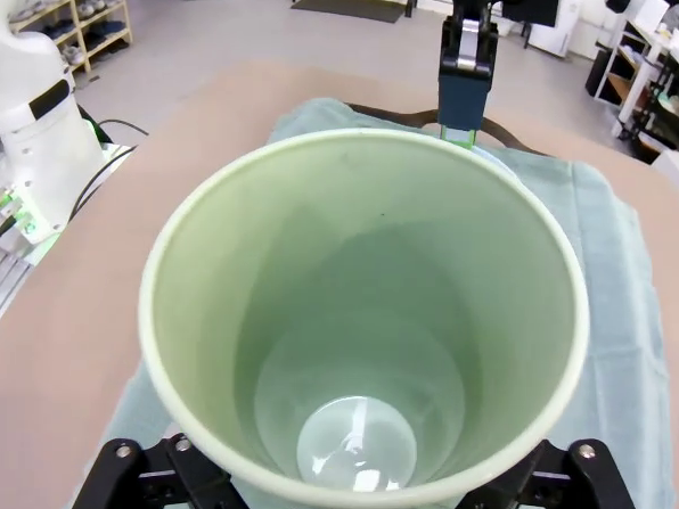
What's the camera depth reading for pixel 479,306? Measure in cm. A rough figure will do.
About 12 centimetres.
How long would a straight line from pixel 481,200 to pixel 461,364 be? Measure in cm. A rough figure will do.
Straight line: 6 centimetres.
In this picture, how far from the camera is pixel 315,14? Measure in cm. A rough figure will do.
Looks like 291 centimetres.
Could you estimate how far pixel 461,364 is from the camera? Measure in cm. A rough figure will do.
The depth is 14 centimetres.
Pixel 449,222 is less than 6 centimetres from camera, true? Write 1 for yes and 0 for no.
0
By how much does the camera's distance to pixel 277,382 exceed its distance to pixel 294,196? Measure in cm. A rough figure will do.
3 centimetres farther.
